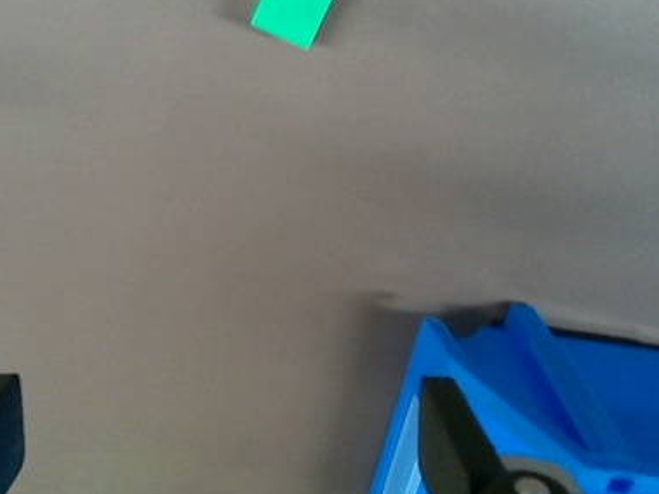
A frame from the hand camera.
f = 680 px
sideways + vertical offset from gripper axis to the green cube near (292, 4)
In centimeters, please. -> Move the gripper 2.6 centimeters right and 13.1 centimeters up.
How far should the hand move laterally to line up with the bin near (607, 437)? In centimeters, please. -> Close to 19.5 centimeters right.
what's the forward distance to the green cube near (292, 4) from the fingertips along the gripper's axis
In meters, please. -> Still 0.218 meters.
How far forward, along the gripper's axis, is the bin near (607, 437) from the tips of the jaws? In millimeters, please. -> That'd be 188 millimeters.
